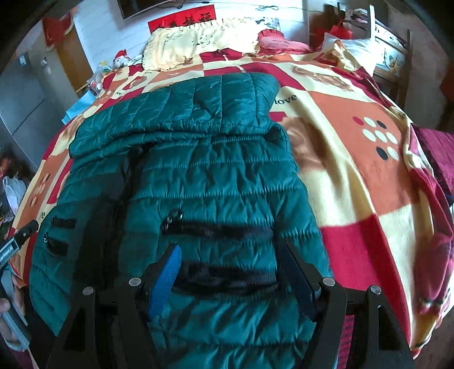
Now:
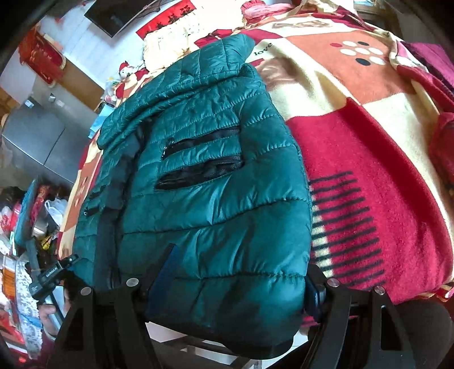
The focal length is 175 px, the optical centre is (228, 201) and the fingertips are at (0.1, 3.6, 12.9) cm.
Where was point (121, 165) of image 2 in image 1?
[101, 210]
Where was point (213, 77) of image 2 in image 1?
[237, 129]
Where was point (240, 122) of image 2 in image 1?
[276, 226]
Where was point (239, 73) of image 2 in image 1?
[267, 134]
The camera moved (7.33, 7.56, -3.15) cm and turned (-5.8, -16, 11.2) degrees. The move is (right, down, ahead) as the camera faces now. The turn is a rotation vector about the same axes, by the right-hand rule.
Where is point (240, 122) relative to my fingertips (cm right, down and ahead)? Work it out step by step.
Match in image 1: (276, 226)
Lens distortion: small
Corrected for the turn = (276, 226) rotated by (5.8, 16, -11.2) degrees = (337, 194)
Disparity in x = 337 - 240 = 97 px
Pixels from centre = 337 - 228 = 109 px
Depth = (focal length * move right - pixels from centre * move ahead) / disparity = (175 * 7.33 - 109 * (-3.15)) / 97 = (1282.75 - (-343.35)) / 97 = 1626.1 / 97 = 16.8 cm
Right of the camera: about 1.3 cm
Down from the camera: about -8.1 cm
From the fingertips = (right, down, depth) - fingertips = (1.3, -8.1, 16.8) - (0.1, 3.6, 12.9) = (1.2, -11.7, 3.9) cm
If I closed now, would that point be between the fingertips? no
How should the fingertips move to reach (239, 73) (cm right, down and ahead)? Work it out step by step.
Match in image 1: (267, 134)
Lens distortion: noticeable, but triangulation still works here
Corrected for the turn = (267, 134) rotated by (5.8, 16, -11.2) degrees = (308, 92)
Disparity in x = 308 - 239 = 69 px
Pixels from centre = 308 - 228 = 80 px
Depth = (focal length * move right - pixels from centre * move ahead) / disparity = (175 * 7.33 - 80 * (-3.15)) / 69 = (1282.75 - (-252)) / 69 = 1534.75 / 69 = 22.2 cm
Right of the camera: about 1.7 cm
Down from the camera: about -20.0 cm
From the fingertips = (right, down, depth) - fingertips = (1.7, -20.0, 22.2) - (0.1, 3.6, 12.9) = (1.6, -23.6, 9.3) cm
If I closed now, would that point be between the fingertips? no
